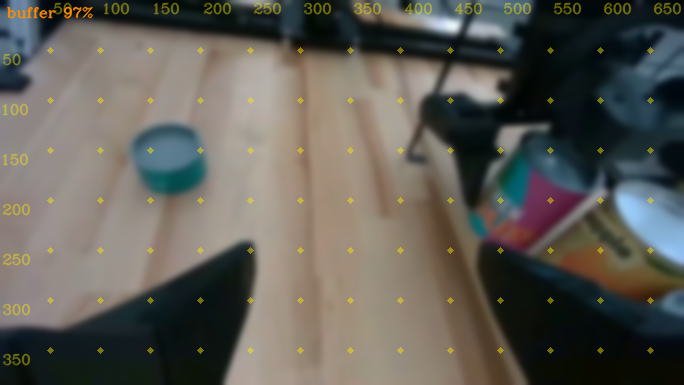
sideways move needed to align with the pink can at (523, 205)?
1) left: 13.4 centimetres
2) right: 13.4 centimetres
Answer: 2)
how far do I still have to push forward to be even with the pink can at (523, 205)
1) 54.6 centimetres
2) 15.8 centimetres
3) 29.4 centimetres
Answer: 2)
